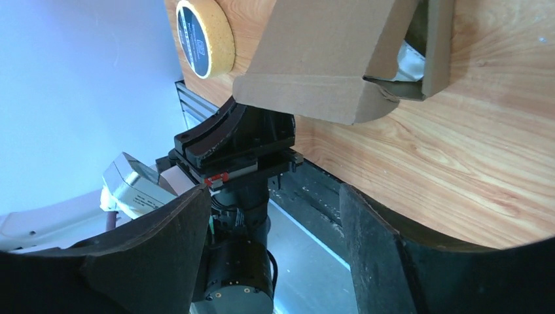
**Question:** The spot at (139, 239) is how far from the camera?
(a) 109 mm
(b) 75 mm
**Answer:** b

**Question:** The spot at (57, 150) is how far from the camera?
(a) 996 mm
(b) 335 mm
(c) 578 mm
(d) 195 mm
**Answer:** c

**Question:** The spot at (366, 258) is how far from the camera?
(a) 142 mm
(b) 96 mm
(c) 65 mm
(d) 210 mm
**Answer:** b

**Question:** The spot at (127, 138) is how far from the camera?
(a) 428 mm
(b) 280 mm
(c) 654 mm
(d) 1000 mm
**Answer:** c

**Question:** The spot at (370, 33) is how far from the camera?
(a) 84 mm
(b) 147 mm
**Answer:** b

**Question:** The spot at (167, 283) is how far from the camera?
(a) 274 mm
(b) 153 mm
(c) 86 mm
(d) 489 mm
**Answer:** c

